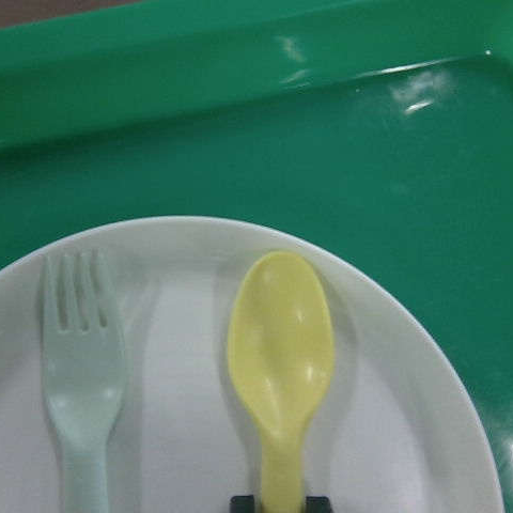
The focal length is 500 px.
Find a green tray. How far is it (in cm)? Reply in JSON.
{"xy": [405, 134], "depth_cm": 18.1}
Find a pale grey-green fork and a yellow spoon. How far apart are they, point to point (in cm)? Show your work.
Pale grey-green fork: pixel (84, 362), depth ≈ 15.5 cm
Yellow spoon: pixel (281, 352), depth ≈ 15.3 cm
Offset across the image ≈ 6.1 cm
Depth offset = 15.5 - 15.3 = 0.2 cm
Distance = √(offset across the image² + depth offset²) = √(6.1² + 0.2²) = 6.1 cm
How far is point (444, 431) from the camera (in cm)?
15.4
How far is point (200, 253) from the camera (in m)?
0.162
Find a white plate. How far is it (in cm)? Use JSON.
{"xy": [398, 442], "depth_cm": 15.9}
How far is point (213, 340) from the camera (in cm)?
16.4
